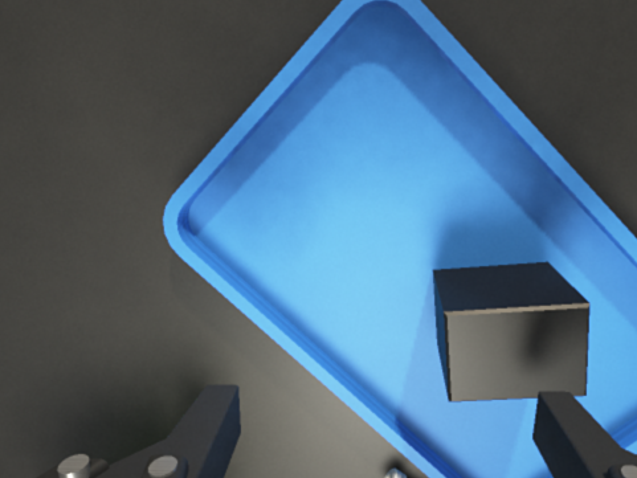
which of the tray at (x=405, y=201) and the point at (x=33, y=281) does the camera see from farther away the point at (x=33, y=281)
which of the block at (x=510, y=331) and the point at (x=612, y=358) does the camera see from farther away the point at (x=612, y=358)
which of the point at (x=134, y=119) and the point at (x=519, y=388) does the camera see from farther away the point at (x=134, y=119)
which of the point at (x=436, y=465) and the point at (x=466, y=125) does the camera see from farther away the point at (x=436, y=465)
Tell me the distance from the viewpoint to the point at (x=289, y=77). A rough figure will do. 130 millimeters
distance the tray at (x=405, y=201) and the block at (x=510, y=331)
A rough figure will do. 51 millimeters
